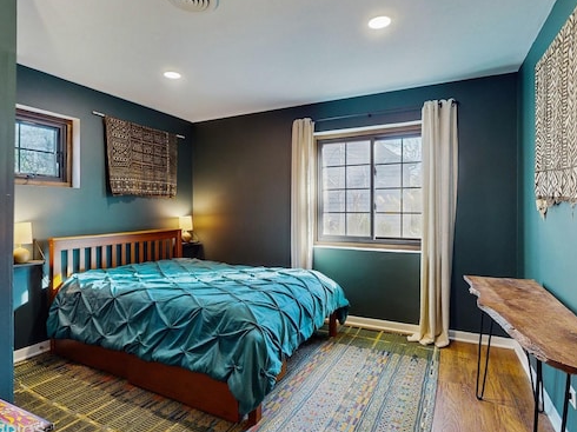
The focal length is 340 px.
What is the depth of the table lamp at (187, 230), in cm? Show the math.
Opposite edges: (185, 215), (187, 242)
True span ~ 36.7 cm
Span in pixels = sqrt((187 - 185)**2 + (242 - 215)**2) = 27 px
Distance = focal length * true span / span in pixels = 340 * 36.7 / 27 = 462.1 cm
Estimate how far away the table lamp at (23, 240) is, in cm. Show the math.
Opposite edges: (23, 222), (22, 263)
True span ~ 33.5 cm
Span in pixels = sqrt((23 - 22)**2 + (263 - 222)**2) = 41 px
Distance = focal length * true span / span in pixels = 340 * 33.5 / 41 = 277.8 cm
